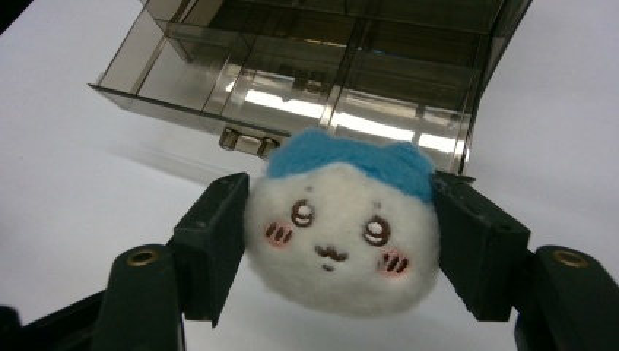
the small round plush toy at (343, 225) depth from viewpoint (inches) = 3.0
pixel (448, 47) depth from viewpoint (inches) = 6.5
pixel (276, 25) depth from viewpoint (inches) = 7.9
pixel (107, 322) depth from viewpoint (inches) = 1.9
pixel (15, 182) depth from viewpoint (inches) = 10.1
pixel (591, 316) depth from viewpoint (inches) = 2.0
